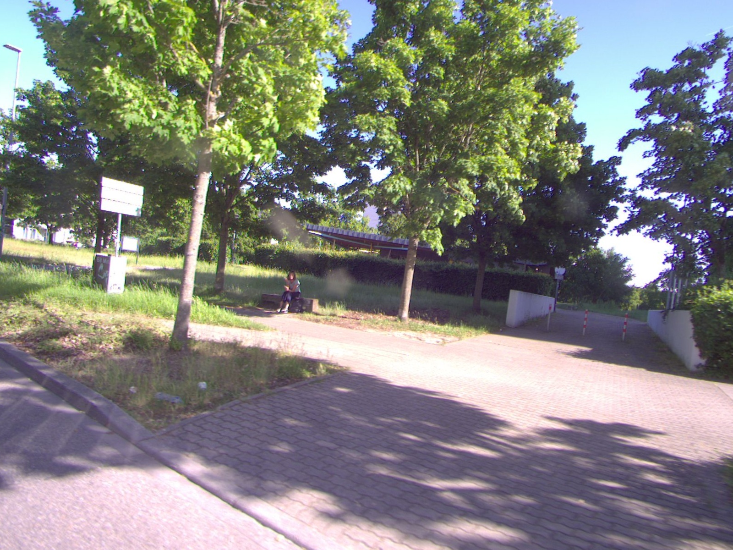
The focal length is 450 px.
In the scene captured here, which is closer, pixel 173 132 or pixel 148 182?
pixel 173 132

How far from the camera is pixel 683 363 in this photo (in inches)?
417

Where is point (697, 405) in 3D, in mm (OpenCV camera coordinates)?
(5156, 1948, 6709)

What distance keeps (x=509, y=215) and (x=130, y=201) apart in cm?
1150

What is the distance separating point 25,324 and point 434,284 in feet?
76.4

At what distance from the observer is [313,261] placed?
32975 mm

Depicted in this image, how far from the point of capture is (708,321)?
955 cm

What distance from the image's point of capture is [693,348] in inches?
386

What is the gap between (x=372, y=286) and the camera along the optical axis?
2826 centimetres

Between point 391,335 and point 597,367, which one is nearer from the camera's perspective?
point 597,367

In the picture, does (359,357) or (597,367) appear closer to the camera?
(359,357)

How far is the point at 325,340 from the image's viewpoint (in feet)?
31.0

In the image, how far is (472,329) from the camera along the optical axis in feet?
46.3

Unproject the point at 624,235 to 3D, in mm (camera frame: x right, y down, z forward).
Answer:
(9073, -1326, 15432)

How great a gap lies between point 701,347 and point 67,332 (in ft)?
39.6

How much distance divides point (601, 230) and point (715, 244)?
417cm

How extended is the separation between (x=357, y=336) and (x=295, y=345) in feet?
7.75

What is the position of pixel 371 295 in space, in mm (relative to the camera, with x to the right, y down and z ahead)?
(271, 995, 22543)

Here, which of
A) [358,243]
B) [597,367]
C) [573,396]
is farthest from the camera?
[358,243]

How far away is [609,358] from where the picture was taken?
426 inches

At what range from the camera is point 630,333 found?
17814 millimetres

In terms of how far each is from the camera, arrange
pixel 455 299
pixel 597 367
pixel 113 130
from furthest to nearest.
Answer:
1. pixel 455 299
2. pixel 597 367
3. pixel 113 130

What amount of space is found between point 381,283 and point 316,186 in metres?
14.7
